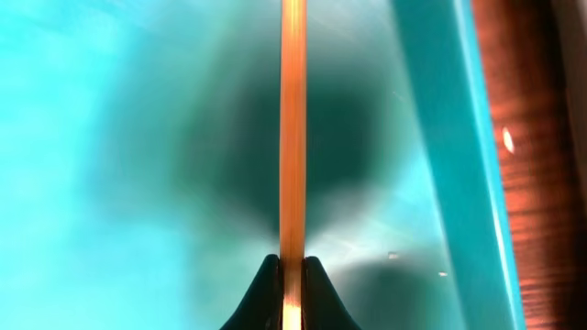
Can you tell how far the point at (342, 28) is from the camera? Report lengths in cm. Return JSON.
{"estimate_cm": 8.9}
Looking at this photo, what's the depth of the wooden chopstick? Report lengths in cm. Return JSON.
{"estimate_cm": 9.4}
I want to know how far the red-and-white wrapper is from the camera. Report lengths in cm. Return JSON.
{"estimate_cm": null}
